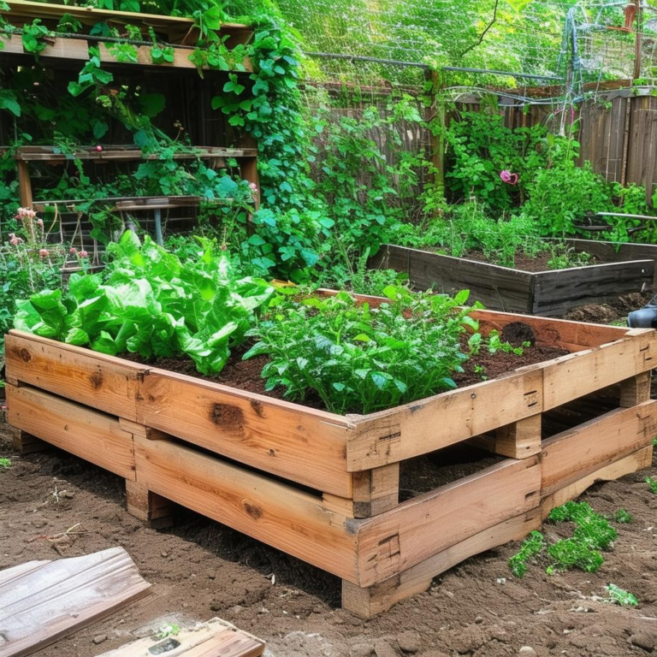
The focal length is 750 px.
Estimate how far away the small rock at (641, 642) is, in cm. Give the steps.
Endpoints: (629, 637), (656, 648)
True size ~ 8.2 cm
Size in pixels = sqrt((656 - 629)**2 + (648 - 637)**2) = 29 px
Distance from the camera = focal length * true size / size in pixels = 750 * 8.2 / 29 = 212.1 cm
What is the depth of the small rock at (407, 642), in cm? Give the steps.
Endpoints: (397, 642), (420, 642)
True size ~ 6.8 cm
Size in pixels = 420 - 397 = 23 px
Distance from the camera = focal length * true size / size in pixels = 750 * 6.8 / 23 = 221.7 cm
